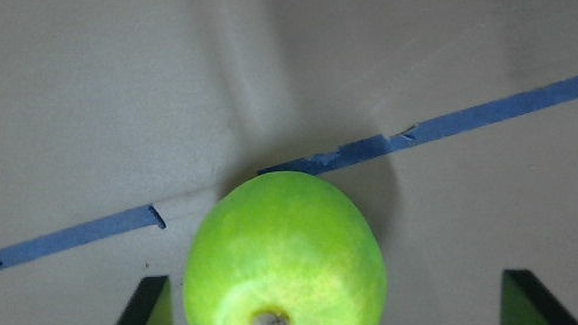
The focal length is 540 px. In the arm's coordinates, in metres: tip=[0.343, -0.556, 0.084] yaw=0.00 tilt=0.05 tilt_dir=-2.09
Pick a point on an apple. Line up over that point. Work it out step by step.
Apple: pixel (286, 270)
Where the gripper would land: (328, 233)
Error right in the image ~ -0.015 m
Error up in the image ~ -0.009 m
Image right, in the arm's axes = (cos(yaw), sin(yaw)) = (cos(0.00), sin(0.00)) = (1.000, 0.000)
Image up, in the arm's axes = (-sin(yaw), cos(yaw)) = (0.000, 1.000)
Move = error right * image right + error up * image up = -0.015 * (1.000, 0.000) + (-0.009) * (0.000, 1.000) = (-0.015, -0.009) m
Goal = tip + move = (0.343, -0.556) + (-0.015, -0.009) = (0.328, -0.565) m
Distance to move = sqrt((-0.015)**2 + (-0.009)**2) = 0.017 m
Lined up before moving (within 0.02 m)? 0.017 < 0.02, so yes
